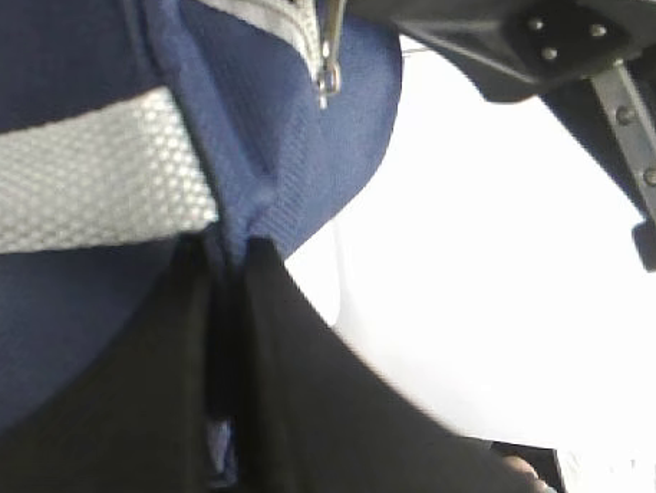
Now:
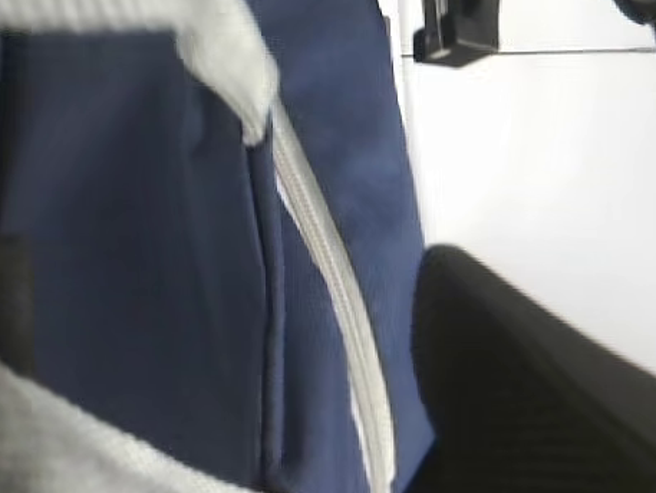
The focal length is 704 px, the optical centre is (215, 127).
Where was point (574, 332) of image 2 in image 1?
on the gripper
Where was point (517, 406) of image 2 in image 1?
on the gripper
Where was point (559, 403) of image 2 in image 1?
on the gripper
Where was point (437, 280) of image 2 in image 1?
on the gripper
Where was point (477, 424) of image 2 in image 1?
on the gripper
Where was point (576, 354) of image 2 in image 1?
on the gripper
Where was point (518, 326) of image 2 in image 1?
on the gripper
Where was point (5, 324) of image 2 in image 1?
on the gripper
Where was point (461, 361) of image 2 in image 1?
on the gripper
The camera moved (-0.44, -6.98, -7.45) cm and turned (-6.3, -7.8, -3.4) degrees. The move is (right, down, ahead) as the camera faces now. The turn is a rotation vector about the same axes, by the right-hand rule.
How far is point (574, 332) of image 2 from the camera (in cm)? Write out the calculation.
In image 1: it moves with the camera, so can't triangulate
Estimated depth ≈ 9.1 cm
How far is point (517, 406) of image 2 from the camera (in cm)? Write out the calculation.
In image 1: it moves with the camera, so can't triangulate
Estimated depth ≈ 8.7 cm
